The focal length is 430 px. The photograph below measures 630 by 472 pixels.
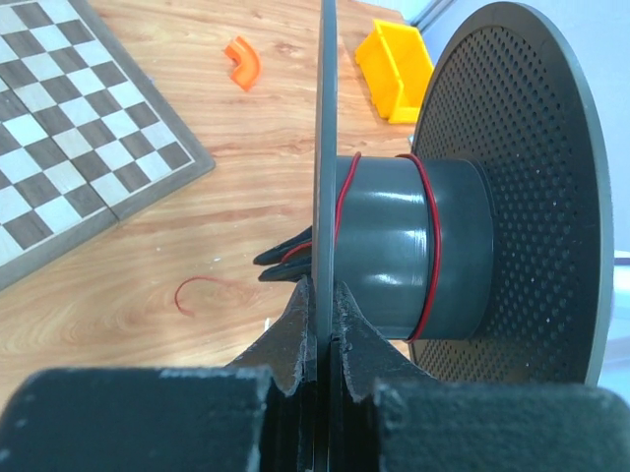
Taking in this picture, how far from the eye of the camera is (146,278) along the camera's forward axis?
18.91 inches

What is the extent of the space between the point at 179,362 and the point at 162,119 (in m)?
0.293

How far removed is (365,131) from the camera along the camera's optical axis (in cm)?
75.8

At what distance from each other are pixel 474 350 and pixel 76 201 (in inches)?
16.99

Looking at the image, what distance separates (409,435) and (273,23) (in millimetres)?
800

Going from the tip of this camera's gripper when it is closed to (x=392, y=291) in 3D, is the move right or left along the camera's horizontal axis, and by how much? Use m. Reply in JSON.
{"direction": "right", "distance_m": 0.024}

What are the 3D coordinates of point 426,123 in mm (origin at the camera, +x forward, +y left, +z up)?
(221, -58, 59)

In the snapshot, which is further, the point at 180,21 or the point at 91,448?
the point at 180,21

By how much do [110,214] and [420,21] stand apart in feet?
2.833

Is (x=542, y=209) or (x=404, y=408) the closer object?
(x=404, y=408)

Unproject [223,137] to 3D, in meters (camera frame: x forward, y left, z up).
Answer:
(0.599, 0.127, 0.138)

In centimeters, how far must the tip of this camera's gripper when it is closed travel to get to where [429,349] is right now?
7.0

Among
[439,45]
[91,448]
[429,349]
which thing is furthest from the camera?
[439,45]

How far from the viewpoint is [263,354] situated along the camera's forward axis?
0.085 m

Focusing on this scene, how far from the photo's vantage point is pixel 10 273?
395 millimetres

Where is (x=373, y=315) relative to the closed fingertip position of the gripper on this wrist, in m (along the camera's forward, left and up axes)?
(0.003, -0.018, -0.010)

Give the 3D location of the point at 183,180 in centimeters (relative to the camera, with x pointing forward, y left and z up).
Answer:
(51.8, 15.8, 6.7)

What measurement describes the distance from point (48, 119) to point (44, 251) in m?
0.148

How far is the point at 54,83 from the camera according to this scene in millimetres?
477

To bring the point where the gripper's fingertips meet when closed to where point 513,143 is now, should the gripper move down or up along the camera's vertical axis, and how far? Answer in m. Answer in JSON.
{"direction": "up", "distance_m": 0.049}

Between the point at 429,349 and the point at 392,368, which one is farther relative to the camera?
the point at 429,349

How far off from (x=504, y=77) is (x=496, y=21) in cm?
2.5

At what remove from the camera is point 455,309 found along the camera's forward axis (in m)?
0.151

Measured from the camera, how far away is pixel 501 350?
13.6cm

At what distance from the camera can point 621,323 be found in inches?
18.64

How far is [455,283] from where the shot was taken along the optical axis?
148mm

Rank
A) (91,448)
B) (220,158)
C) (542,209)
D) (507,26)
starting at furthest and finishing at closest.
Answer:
(220,158), (507,26), (542,209), (91,448)
